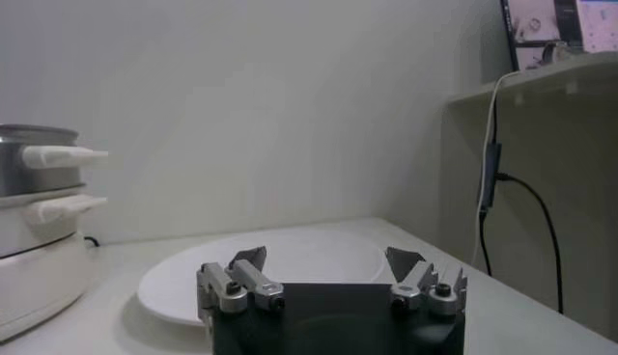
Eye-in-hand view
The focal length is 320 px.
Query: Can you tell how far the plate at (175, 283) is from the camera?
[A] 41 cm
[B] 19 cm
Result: A
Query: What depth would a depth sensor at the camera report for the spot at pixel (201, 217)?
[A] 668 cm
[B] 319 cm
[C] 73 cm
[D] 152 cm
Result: C
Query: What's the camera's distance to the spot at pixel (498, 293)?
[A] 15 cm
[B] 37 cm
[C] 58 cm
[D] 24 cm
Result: B
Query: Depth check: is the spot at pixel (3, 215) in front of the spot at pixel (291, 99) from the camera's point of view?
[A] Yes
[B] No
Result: A
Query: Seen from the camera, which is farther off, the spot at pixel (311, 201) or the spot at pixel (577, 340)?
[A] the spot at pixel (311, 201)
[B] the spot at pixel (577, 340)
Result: A
